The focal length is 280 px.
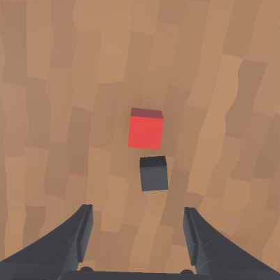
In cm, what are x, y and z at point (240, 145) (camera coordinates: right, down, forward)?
(9.2, 0.5, 25.6)

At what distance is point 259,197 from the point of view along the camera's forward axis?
27.5cm

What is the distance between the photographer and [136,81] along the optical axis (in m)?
0.236

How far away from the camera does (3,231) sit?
0.293 meters

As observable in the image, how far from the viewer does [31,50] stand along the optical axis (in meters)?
0.227

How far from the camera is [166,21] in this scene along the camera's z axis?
21.9 cm

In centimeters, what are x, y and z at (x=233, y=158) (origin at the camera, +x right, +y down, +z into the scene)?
(8.8, 1.7, 26.0)

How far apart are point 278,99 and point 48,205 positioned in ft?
0.785

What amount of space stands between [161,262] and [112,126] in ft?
0.545

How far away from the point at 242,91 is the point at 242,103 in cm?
1.0

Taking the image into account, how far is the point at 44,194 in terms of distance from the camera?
276 millimetres

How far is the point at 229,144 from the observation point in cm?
25.6

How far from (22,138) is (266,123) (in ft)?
0.724

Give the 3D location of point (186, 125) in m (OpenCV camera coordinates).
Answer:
(0.042, -0.013, 0.249)

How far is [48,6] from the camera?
0.216 meters

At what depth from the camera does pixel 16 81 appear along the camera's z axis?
237 millimetres
